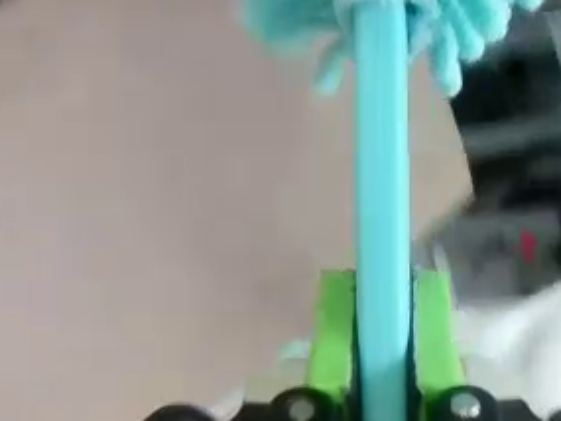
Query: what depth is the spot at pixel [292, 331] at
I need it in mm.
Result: That's 802 millimeters.
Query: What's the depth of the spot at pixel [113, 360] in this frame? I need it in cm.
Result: I'd estimate 65.5 centimeters.
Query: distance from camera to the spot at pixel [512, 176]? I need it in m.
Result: 2.315 meters or so.
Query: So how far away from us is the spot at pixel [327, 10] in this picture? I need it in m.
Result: Looks like 0.135 meters.
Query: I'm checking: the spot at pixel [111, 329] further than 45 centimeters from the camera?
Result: yes
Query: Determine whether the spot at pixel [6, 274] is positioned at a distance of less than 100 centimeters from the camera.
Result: yes
